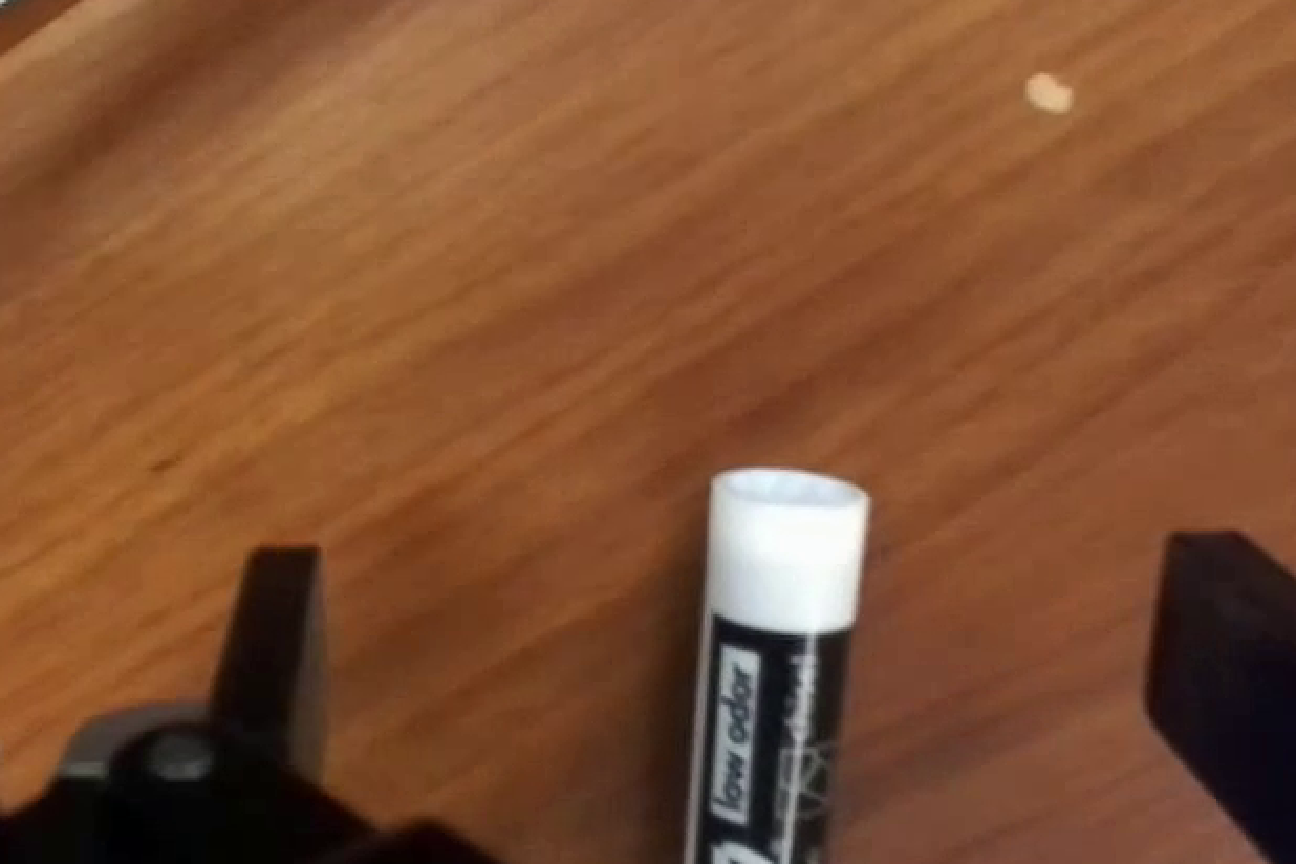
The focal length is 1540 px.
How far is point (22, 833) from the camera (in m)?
0.11
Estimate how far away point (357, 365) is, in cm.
19.3
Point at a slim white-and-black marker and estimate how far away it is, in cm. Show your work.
Location: (789, 514)
Opposite edges: (697, 704), (839, 715)
Apparent span = √((839 − 697)² + (715 − 704)²) = 142 px
True span ≈ 1.6 cm
Depth = focal length × true span ÷ apparent span = 1540 × 1.6 ÷ 142 = 17.4 cm
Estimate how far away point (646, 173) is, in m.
0.19
